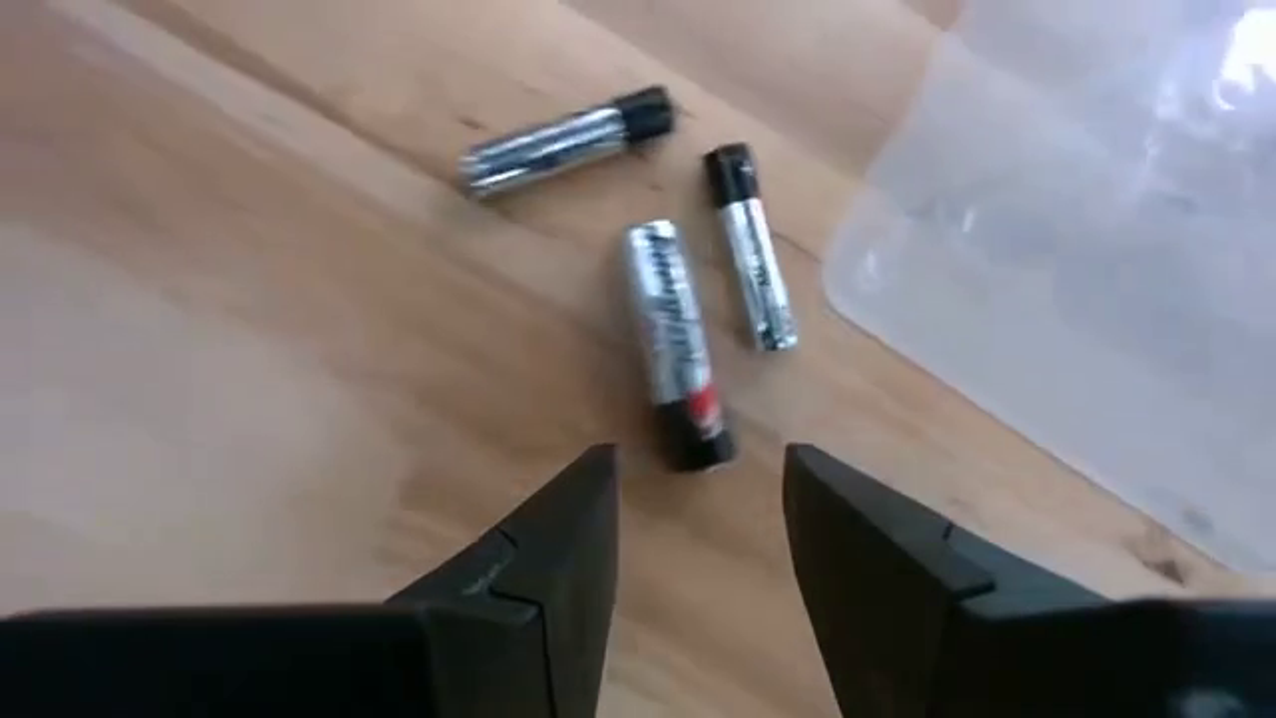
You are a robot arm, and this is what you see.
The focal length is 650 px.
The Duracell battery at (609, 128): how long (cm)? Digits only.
4.5

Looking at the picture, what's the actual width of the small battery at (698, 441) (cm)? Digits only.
1.2

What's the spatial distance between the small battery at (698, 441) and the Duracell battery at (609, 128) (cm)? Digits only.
6.6

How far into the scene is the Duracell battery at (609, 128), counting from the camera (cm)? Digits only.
13.1

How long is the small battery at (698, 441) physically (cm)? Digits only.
5.2

